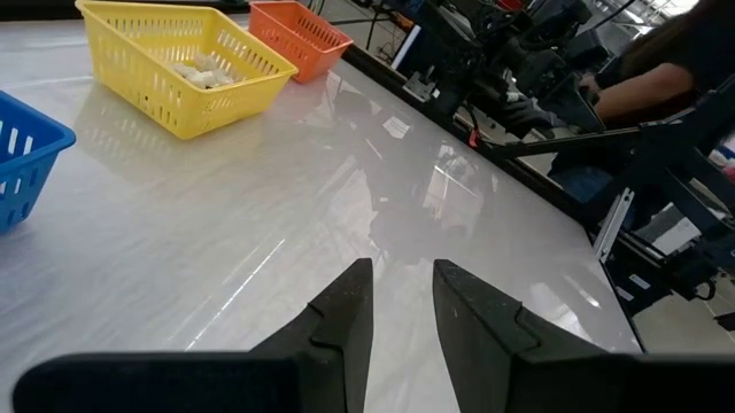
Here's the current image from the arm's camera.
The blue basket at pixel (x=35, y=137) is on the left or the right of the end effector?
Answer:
left
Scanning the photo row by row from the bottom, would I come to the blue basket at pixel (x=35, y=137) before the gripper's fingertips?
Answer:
no
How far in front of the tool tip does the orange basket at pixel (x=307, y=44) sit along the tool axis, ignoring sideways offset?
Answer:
41.4 cm
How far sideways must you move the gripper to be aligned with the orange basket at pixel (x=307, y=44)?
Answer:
9.2 cm to the left
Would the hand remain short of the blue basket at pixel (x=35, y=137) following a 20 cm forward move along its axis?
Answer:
no
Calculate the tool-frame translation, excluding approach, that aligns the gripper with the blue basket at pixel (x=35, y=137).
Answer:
17.0 cm to the left and 2.8 cm up
